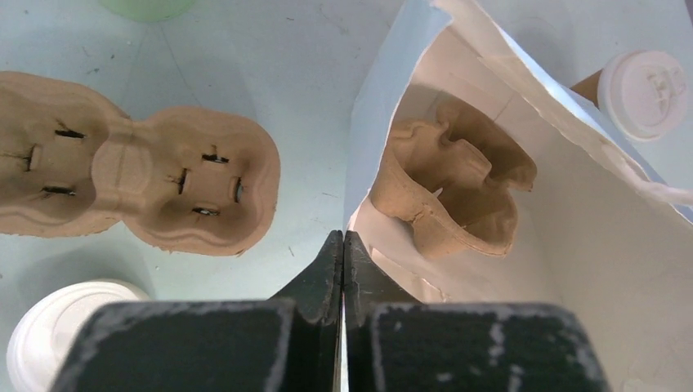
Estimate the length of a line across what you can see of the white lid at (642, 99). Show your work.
True size ≈ 8.4 cm
Edge pixels: (642, 51), (642, 140)
Size in the image = 140 - 51 = 89 px
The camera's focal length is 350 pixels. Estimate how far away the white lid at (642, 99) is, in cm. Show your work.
Distance from the camera = focal length × true size / size in the image = 350 × 8.4 / 89 = 33.0 cm
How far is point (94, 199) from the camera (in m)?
0.259
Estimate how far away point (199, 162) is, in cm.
29.2
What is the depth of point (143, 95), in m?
0.319
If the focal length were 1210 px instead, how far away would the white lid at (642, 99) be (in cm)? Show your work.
Distance from the camera = focal length × true size / size in the image = 1210 × 8.4 / 89 = 114.2 cm
